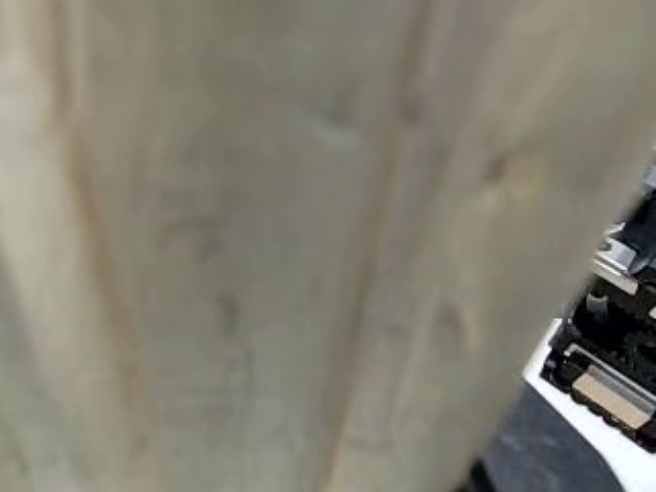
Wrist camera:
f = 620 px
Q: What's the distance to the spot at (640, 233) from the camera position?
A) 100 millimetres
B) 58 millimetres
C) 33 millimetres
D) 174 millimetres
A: D
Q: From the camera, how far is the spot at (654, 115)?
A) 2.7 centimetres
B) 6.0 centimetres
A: B
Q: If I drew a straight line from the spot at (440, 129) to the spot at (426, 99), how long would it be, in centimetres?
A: 0.3 centimetres
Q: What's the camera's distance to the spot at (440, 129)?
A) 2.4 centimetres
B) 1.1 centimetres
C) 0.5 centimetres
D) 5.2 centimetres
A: D
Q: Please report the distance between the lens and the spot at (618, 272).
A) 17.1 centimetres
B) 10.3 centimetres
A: A
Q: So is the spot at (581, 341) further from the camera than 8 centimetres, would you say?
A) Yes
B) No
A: A
